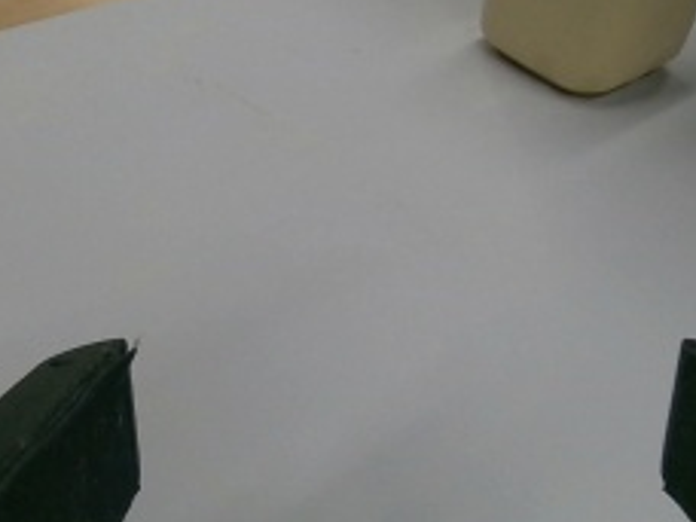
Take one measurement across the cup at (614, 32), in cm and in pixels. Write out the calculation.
Physical span ≈ 9.3 cm
Opposite edges: (483, 32), (688, 32)
Span in pixels = 688 − 483 = 205 px
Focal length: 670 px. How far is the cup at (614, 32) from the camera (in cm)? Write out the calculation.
Distance from the camera = focal length × physical span / span in pixels = 670 × 9.3 / 205 = 30.4 cm
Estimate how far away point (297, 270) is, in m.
0.232
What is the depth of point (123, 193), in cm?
25.5
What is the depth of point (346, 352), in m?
0.209
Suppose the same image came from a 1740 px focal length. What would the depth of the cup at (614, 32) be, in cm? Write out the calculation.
Distance from the camera = focal length × physical span / span in pixels = 1740 × 9.3 / 205 = 78.9 cm
